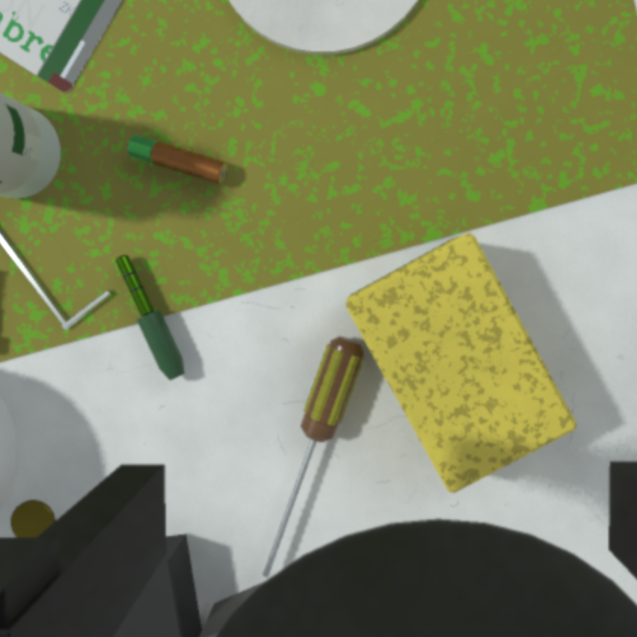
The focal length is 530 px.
Q: From where this photo was taken, how far away is the battery at column 177, row 159? No need to be exact.
A: 24 cm
Q: The sponge at column 461, row 363 nearer to the lens than the plug at column 153, row 323?
A: yes
Q: For my depth test, please say which of the hex key at column 32, row 276 and the spot at pixel column 435, row 408 is the farther object.
A: the hex key at column 32, row 276
Q: Compared with the spot at pixel column 616, row 360, is the spot at pixel column 458, row 307 farther from the camera?
A: no
